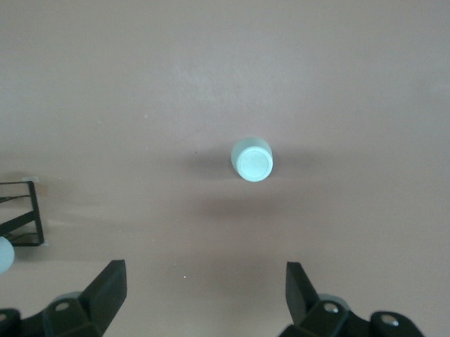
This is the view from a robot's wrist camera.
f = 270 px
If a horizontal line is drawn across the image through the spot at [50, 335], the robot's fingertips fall above it.
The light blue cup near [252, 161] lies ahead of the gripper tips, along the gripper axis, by 10.5 inches.
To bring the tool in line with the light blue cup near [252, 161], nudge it right.
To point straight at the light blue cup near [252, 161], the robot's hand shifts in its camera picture up.
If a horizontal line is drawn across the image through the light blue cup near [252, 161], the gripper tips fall below it.
